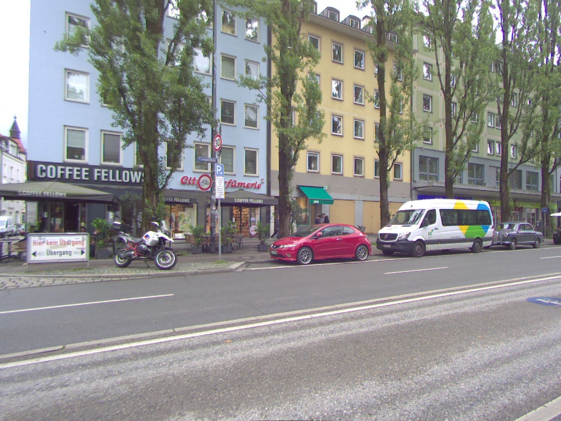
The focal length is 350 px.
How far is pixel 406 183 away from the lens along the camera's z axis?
30718 millimetres

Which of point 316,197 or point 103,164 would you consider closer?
point 103,164

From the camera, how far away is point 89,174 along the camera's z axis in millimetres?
19131

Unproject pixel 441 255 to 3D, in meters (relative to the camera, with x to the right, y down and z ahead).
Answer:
(6.90, 1.83, 14.45)

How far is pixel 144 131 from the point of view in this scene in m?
13.8

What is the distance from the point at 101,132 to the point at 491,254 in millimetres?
20570

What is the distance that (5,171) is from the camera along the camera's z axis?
55.0 meters

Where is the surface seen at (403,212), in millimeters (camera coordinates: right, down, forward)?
(6197, 76, 17081)

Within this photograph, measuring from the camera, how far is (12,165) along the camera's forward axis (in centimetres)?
5810

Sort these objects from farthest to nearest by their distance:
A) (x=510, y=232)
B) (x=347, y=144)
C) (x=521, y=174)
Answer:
1. (x=521, y=174)
2. (x=347, y=144)
3. (x=510, y=232)

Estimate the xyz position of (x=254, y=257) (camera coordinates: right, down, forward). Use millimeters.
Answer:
(-987, 1751, 13453)

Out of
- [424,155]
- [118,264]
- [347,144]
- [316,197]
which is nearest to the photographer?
[118,264]

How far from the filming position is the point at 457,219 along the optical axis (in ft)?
53.4

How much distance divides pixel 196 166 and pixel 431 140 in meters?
22.6

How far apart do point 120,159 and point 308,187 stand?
12.4 meters

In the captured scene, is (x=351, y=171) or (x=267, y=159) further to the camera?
(x=351, y=171)

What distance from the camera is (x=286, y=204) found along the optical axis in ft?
58.7

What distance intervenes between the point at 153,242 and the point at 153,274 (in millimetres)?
1239

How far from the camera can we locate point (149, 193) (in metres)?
14.8

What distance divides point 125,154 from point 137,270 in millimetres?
12177

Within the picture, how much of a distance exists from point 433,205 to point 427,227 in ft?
3.55

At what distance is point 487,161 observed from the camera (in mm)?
36380

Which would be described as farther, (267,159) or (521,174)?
(521,174)
